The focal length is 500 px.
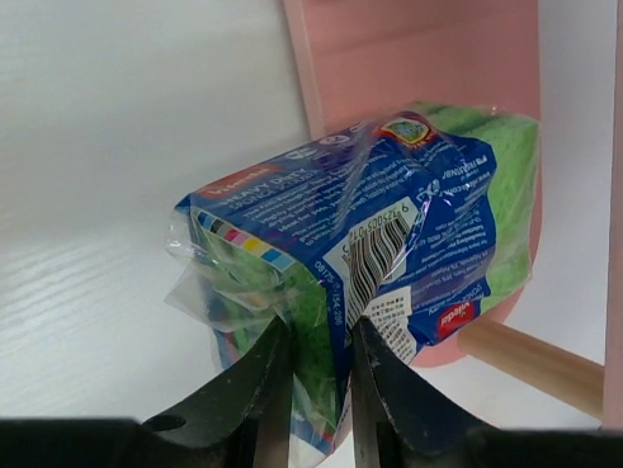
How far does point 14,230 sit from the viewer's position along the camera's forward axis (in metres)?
0.223

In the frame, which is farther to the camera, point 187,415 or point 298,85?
point 298,85

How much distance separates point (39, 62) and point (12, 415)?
0.162 m

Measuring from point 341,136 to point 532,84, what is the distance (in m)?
0.221

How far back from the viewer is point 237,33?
0.255m

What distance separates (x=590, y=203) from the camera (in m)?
0.456

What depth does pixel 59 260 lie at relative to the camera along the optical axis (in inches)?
9.22

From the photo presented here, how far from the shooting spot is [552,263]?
0.444 m

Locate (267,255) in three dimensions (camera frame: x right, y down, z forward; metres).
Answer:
(-0.010, 0.005, 0.115)

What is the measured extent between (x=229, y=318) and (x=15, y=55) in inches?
6.09

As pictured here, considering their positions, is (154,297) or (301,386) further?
(154,297)

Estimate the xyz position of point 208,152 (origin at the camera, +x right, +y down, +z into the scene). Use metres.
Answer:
(-0.052, -0.041, 0.260)

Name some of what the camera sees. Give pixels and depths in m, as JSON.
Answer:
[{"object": "shelf", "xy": [424, 62], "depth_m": 0.285}, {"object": "blue-and-green pack", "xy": [367, 234], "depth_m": 0.123}]

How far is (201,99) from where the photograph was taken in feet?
0.829

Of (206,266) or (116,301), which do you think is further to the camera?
(116,301)

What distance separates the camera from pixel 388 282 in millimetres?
135

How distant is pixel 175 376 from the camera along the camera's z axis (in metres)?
0.276
